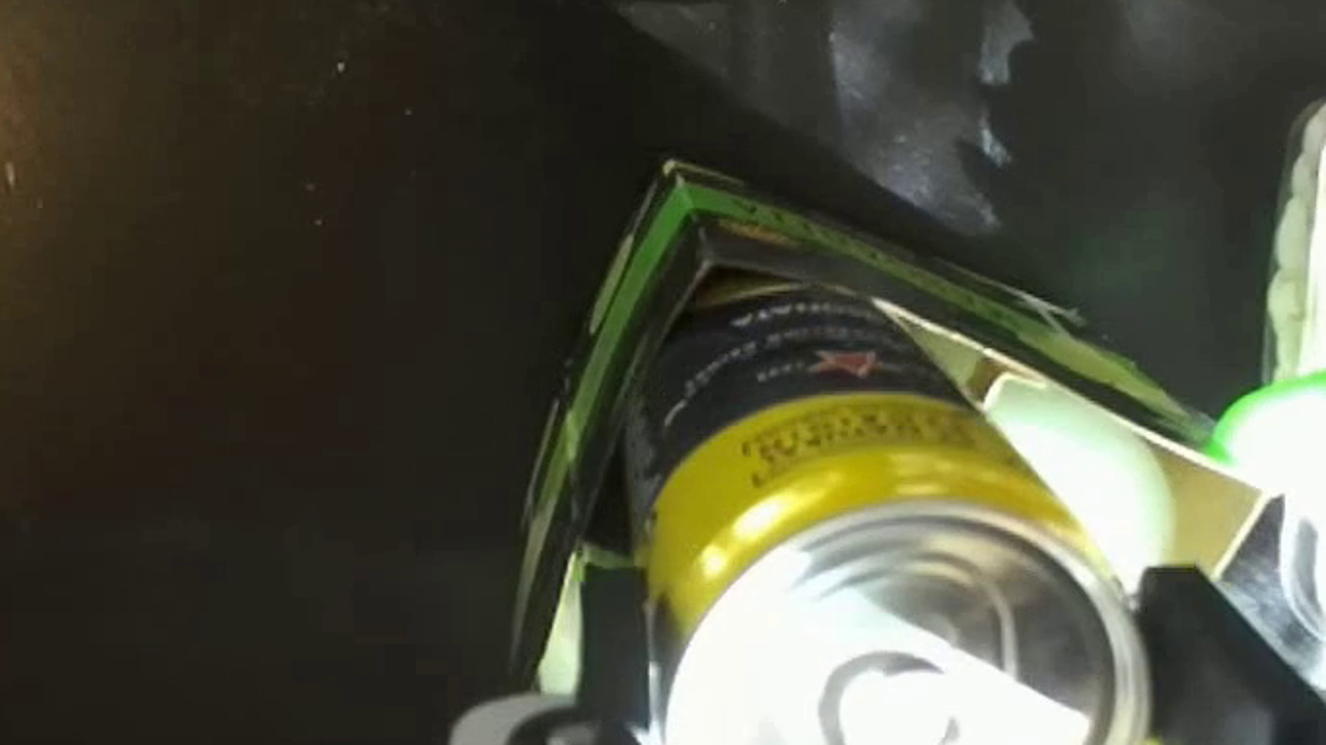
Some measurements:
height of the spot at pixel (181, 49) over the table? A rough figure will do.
0 inches.
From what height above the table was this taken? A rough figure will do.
13 inches.
